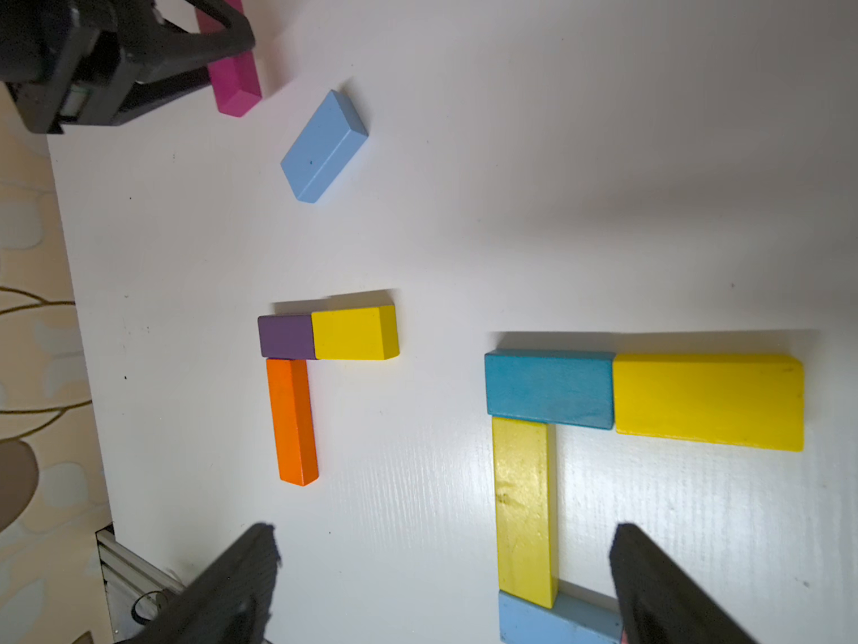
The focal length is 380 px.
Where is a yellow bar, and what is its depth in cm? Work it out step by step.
Pixel: (699, 397)
Edge pixels: (708, 355), (708, 442)
Size in pixels = 442 − 355 = 87 px
Real size ≈ 3.1 cm
Depth = focal length × real size ÷ size in pixels = 380 × 3.1 ÷ 87 = 13.5 cm
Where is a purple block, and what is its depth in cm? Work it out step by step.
Pixel: (284, 331)
Edge pixels: (286, 315), (287, 358)
Size in pixels = √((287 − 286)² + (358 − 315)²) = 43 px
Real size ≈ 2.8 cm
Depth = focal length × real size ÷ size in pixels = 380 × 2.8 ÷ 43 = 24.7 cm
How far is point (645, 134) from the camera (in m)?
0.155
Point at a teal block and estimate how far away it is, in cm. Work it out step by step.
Pixel: (541, 386)
Edge pixels: (486, 386), (613, 391)
Size in pixels = √((613 − 486)² + (391 − 386)²) = 127 px
Real size ≈ 5.7 cm
Depth = focal length × real size ÷ size in pixels = 380 × 5.7 ÷ 127 = 17.1 cm
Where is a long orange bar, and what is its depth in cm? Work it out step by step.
Pixel: (288, 376)
Edge pixels: (285, 359), (299, 485)
Size in pixels = √((299 − 285)² + (485 − 359)²) = 127 px
Real size ≈ 8.6 cm
Depth = focal length × real size ÷ size in pixels = 380 × 8.6 ÷ 127 = 25.7 cm
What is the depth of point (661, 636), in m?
0.080
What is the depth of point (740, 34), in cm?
13.7
